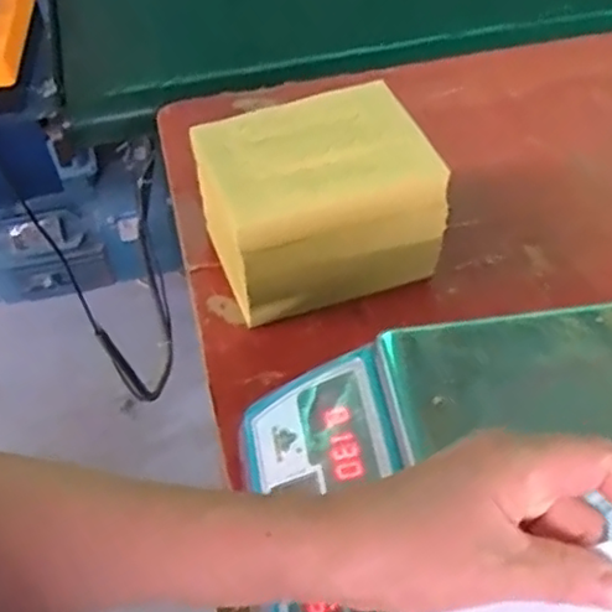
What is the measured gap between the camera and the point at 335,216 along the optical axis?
0.543 m

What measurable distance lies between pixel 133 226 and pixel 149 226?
3.1 centimetres

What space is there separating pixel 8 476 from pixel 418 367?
250 mm

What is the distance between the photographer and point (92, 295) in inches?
57.26

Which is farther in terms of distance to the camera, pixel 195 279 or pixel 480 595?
pixel 195 279

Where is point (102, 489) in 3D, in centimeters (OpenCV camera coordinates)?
(-9.4, 8.5, 33.5)

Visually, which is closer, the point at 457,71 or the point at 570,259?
the point at 570,259

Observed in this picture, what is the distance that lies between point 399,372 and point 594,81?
478 mm

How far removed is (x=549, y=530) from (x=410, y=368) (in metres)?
0.170

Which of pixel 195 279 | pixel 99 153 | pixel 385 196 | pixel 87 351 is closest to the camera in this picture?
pixel 385 196

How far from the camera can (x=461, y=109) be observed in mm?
753

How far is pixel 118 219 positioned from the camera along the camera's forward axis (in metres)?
1.323

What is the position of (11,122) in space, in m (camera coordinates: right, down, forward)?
(-0.291, -0.182, 0.725)

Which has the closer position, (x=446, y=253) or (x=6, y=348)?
(x=446, y=253)

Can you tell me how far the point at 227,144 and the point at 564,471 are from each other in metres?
0.354

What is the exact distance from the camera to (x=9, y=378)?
1.534 meters

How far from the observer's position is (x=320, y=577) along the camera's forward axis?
0.983 feet

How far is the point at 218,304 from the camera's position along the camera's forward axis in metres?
0.625

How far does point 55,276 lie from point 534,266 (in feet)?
3.169

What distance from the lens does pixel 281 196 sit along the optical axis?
53.7 cm

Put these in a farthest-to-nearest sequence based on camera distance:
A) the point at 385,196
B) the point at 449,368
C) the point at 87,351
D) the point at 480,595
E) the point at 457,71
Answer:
the point at 87,351, the point at 457,71, the point at 385,196, the point at 449,368, the point at 480,595

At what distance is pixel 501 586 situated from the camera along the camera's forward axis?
29.2cm

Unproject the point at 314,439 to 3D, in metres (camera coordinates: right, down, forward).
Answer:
(0.005, 0.086, 0.485)
